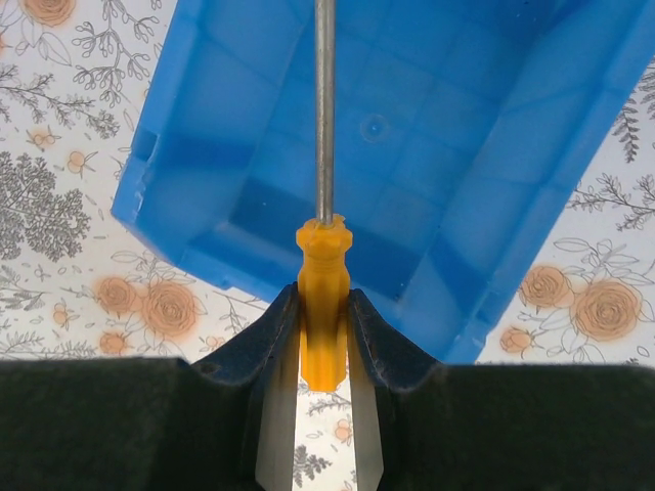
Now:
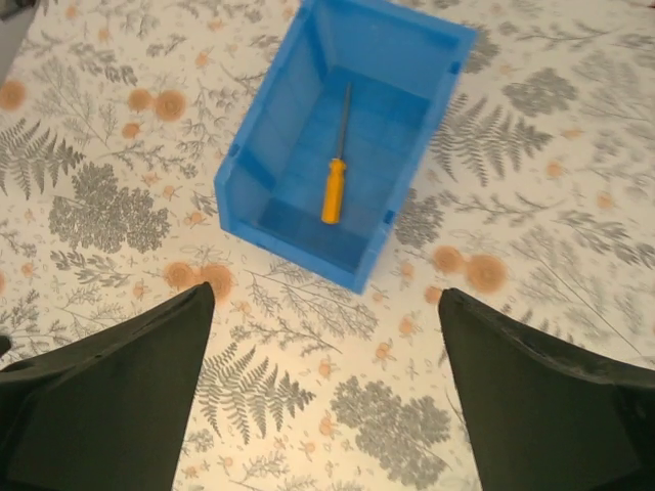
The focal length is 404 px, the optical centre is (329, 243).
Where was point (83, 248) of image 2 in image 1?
out of view
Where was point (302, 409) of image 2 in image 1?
[312, 478]
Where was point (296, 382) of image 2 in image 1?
[302, 445]
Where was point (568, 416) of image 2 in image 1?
on the gripper
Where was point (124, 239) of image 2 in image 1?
[22, 239]
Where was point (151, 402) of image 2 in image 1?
on the gripper
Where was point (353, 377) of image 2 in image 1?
hidden
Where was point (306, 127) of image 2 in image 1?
[304, 40]
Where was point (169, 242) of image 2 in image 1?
[92, 246]
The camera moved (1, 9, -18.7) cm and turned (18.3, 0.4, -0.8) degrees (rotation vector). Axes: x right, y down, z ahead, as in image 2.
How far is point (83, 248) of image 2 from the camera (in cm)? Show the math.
In image 1: out of view, so can't triangulate
Estimated depth ≈ 47.1 cm
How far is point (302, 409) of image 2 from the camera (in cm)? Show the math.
In image 1: (312, 478)
Lens distortion: small
Without the rotation = (312, 478) rotated by (-18.3, -0.4, 0.8) degrees = (298, 699)
Disparity in y = 699 − 409 = 290 px
Pixels from centre = 699 − 243 = 456 px
Depth = (focal length × move down − pixels from centre × move ahead) / disparity = (404 × 9 − 456 × (-18.7)) / 290 = (3636 − (-8527.2)) / 290 = 12163.2 / 290 = 41.9 cm
